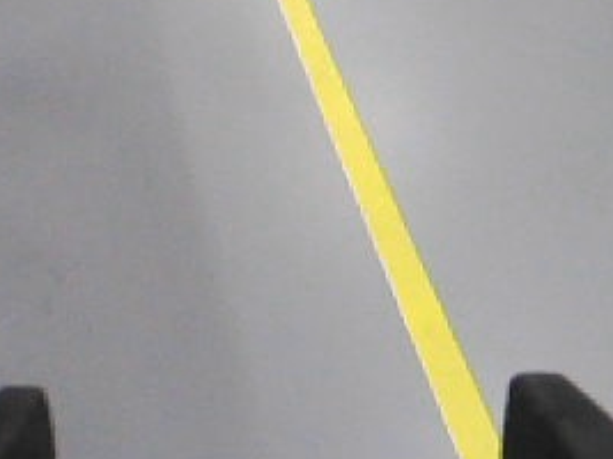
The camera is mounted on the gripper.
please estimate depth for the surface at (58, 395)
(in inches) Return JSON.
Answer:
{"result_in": 54.2}
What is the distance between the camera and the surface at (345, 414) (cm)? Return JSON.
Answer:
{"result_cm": 135.3}
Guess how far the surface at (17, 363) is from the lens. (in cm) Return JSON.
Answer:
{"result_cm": 141.2}
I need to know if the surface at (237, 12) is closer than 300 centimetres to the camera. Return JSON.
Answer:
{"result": true}
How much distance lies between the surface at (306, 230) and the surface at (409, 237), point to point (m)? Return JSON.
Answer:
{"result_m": 0.144}
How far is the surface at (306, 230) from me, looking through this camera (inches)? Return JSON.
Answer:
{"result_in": 62.7}
